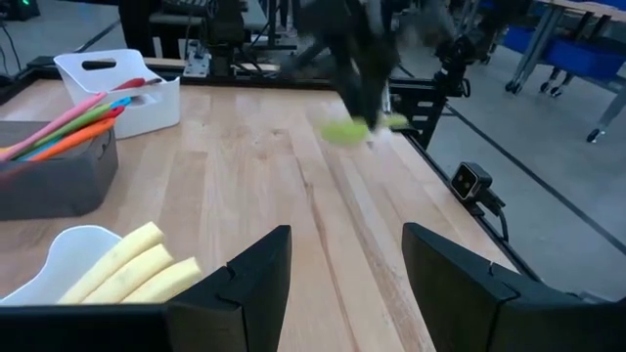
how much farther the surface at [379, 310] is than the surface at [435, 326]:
224 mm
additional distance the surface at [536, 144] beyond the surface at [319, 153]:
2184 mm
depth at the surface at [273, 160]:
503 mm
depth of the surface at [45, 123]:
409 mm
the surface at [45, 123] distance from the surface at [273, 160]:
304 mm
